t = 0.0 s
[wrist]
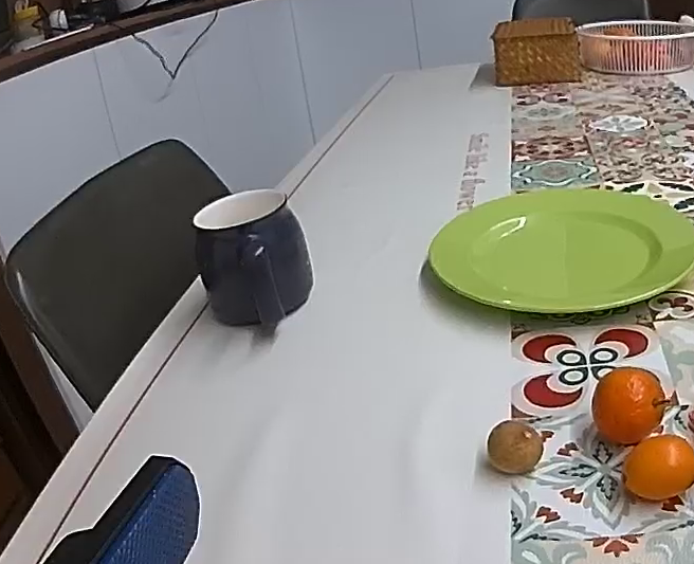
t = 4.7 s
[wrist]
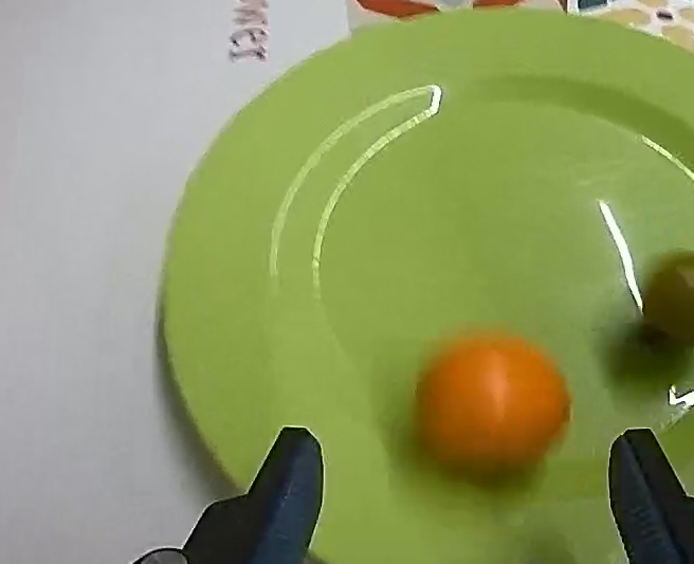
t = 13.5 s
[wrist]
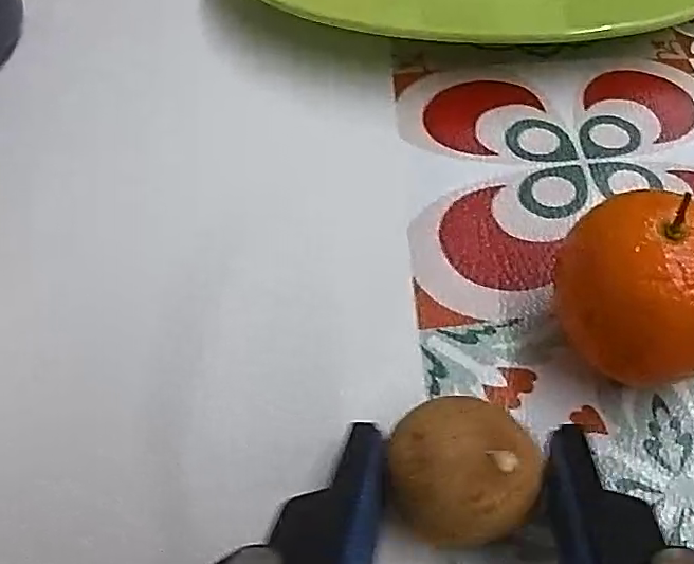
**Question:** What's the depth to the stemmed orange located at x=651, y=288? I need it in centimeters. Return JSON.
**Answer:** {"result_cm": 10.6}

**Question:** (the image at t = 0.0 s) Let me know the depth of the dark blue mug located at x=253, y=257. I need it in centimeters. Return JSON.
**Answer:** {"result_cm": 46.5}

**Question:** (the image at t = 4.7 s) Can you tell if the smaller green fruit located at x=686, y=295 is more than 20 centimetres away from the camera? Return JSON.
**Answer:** {"result": false}

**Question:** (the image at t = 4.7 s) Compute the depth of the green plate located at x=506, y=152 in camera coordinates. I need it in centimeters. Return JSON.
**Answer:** {"result_cm": 21.3}

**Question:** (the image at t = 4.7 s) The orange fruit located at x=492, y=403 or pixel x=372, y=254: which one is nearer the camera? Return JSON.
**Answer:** {"result": "orange fruit located at x=492, y=403"}

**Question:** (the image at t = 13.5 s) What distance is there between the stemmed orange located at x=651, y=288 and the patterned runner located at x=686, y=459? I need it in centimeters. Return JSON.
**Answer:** {"result_cm": 4.0}

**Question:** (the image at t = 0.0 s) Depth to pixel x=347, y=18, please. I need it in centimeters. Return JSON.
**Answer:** {"result_cm": 214.9}

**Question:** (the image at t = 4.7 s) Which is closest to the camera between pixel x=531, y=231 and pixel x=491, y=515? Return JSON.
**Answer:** {"result": "pixel x=491, y=515"}

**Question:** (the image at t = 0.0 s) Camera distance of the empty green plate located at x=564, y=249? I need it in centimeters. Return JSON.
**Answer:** {"result_cm": 51.4}

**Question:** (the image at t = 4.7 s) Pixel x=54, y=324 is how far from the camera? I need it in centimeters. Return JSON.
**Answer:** {"result_cm": 20.7}

